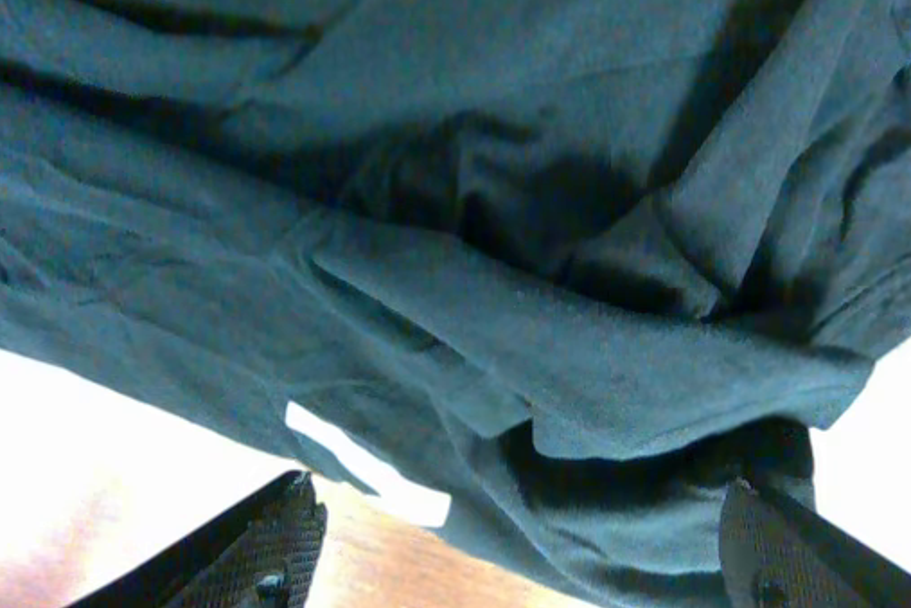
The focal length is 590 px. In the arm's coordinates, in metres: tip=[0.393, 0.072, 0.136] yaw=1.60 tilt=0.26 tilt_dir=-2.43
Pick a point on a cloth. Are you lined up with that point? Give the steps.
Cloth: pixel (543, 328)
Going straight down, the gripper lands at: (565, 348)
Offset right in the image ~ -0.007 m
Offset up in the image ~ 0.006 m
Image right, in the arm's axes = (cos(yaw), sin(yaw)) = (cos(1.60), sin(1.60)) = (-0.029, 1.000)
Image up, in the arm's axes = (-sin(yaw), cos(yaw)) = (-1.000, -0.029)
Move = offset right * image right + offset up * image up = -0.007 * (-0.029, 1.000) + 0.006 * (-1.000, -0.029) = (-0.006, -0.007) m
New position = tip + move = (0.393, 0.072) + (-0.006, -0.007) = (0.387, 0.065) m
Distance to move = sqrt((-0.006)**2 + (-0.007)**2) = 0.009 m
Lined up (within 0.02 m)? 0.009 < 0.02, so yes
